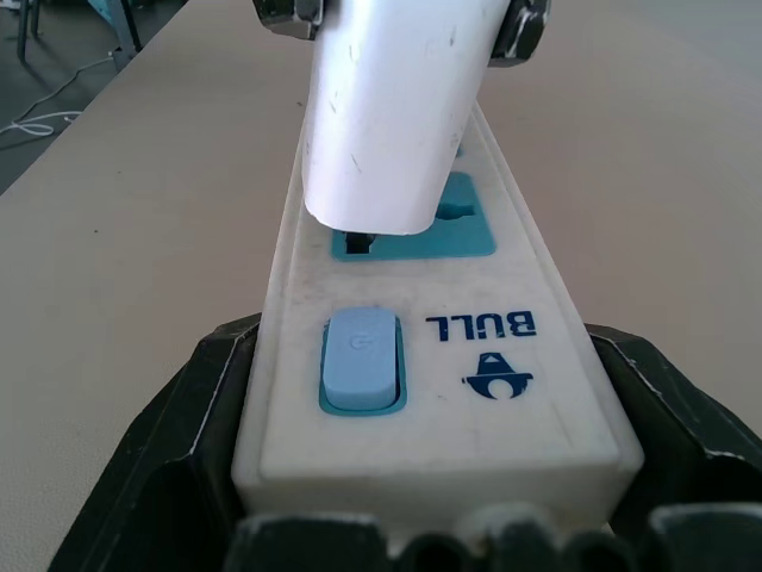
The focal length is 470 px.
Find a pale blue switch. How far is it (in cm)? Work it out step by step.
Position in the image: (361, 340)
Edges: (359, 306), (359, 410)
Size in pixels = 410 − 306 = 104 px
Real size ≈ 1.6 cm
Depth = focal length × real size / size in pixels = 470 × 1.6 / 104 = 7.2 cm
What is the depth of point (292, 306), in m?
0.08
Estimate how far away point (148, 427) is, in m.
0.06
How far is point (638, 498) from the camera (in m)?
0.06
